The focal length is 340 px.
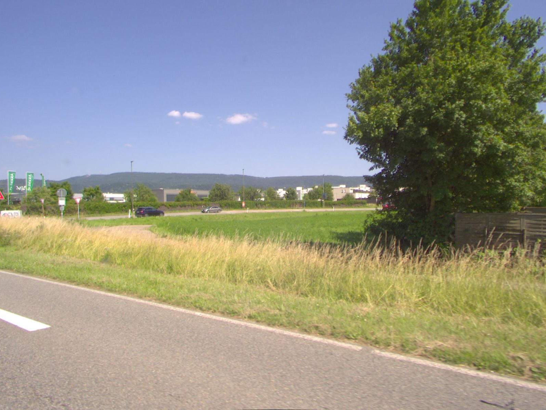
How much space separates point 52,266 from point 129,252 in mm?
2199

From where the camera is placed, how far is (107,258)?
10283mm

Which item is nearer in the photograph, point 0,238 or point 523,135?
point 523,135

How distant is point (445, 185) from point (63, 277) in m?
11.0

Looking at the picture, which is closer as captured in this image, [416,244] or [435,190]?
[435,190]

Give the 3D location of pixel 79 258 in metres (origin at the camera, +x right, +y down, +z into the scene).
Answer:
(-6.29, 1.67, 10.89)

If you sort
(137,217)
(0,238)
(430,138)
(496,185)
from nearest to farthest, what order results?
(430,138)
(496,185)
(0,238)
(137,217)

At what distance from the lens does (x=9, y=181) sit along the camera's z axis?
7272cm

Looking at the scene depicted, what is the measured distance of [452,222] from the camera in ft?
41.3

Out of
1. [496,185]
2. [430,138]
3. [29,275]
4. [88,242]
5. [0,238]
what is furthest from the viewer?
[0,238]

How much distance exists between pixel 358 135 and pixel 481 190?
447cm

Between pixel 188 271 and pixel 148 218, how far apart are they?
39.7 meters

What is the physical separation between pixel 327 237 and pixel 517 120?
46.4 ft

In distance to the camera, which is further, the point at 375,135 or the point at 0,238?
the point at 0,238

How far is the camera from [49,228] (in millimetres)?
13214

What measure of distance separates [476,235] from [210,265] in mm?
9300

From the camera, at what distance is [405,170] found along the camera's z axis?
11.5 metres

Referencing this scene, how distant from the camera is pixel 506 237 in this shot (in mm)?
11363

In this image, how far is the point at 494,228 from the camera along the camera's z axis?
1153 cm

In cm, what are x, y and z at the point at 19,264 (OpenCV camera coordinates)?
(-702, 158, 928)

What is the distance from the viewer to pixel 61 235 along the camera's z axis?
1387cm

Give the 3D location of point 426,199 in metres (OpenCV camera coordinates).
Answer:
(5.81, -0.18, 12.67)

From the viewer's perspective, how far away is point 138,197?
2972 inches
